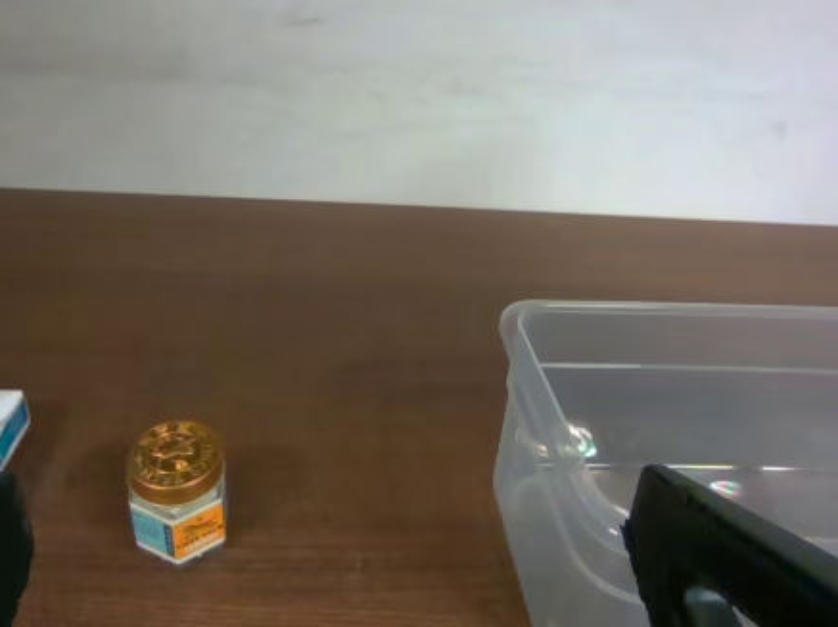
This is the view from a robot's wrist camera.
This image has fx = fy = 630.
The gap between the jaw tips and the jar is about 17.5 centimetres.
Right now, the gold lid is 18.4 centimetres from the gripper tips.
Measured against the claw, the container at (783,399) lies right.
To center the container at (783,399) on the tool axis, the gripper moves 22.3 centimetres right and 11.6 centimetres down.
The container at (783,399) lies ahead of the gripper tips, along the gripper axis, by 18.1 centimetres.
